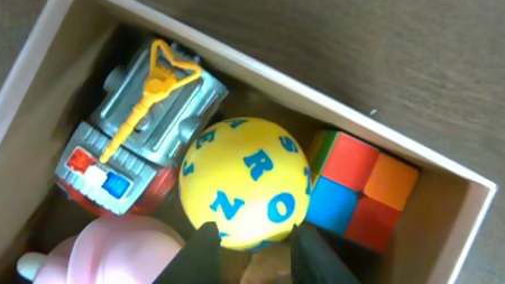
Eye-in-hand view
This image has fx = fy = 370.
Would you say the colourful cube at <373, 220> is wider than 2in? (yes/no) no
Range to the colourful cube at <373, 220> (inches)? 7.5in
